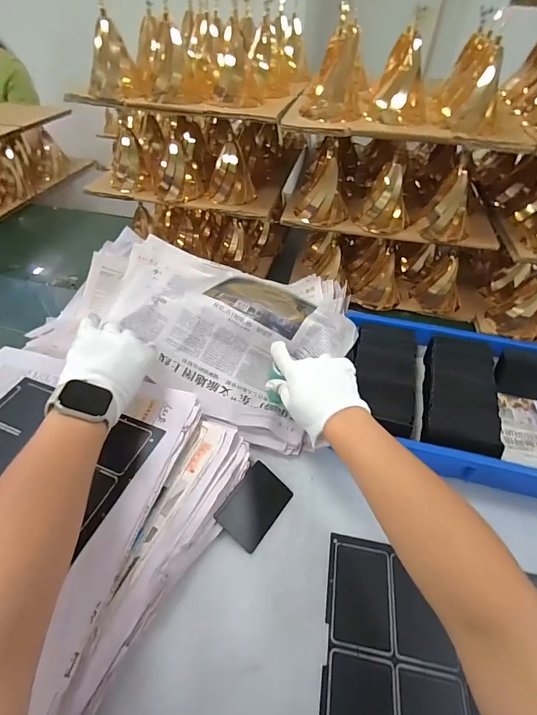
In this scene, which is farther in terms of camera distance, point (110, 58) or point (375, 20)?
point (375, 20)

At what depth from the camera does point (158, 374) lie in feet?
1.602

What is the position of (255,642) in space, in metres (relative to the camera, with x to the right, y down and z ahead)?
(-0.012, 0.266, 0.337)

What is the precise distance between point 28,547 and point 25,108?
1.403 metres

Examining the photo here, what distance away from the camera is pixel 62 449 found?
29.1cm

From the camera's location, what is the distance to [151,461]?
0.378 m

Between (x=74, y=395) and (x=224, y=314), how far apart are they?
0.245 m

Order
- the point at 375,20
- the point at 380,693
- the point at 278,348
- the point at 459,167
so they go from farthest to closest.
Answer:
the point at 375,20, the point at 459,167, the point at 278,348, the point at 380,693

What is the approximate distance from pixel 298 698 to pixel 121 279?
601 millimetres

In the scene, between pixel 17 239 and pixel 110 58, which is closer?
pixel 110 58

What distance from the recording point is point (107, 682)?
0.292 metres

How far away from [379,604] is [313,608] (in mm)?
66

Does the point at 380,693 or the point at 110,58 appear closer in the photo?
the point at 380,693

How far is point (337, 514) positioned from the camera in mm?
417

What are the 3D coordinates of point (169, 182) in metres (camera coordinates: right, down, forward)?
(-0.175, -0.311, 0.640)

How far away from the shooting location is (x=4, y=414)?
1.355 feet

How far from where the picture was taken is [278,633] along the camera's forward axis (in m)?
0.340

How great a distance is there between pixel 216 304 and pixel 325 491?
0.960 ft

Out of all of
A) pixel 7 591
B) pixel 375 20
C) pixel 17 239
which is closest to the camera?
pixel 7 591

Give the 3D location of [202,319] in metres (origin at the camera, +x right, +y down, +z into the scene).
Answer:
(-0.095, -0.056, 0.522)

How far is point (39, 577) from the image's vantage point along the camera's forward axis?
225mm

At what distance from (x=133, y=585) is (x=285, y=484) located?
19.4 centimetres

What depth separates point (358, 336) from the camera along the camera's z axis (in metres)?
0.551
